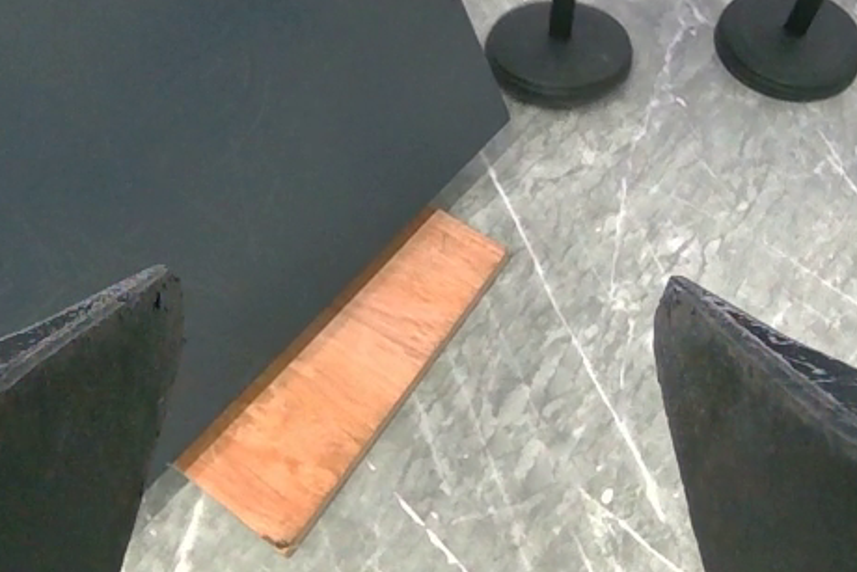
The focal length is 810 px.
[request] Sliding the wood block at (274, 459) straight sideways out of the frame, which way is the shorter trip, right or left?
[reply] left
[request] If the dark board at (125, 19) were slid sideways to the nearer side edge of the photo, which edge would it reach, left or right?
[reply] left
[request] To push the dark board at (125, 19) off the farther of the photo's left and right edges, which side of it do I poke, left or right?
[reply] left
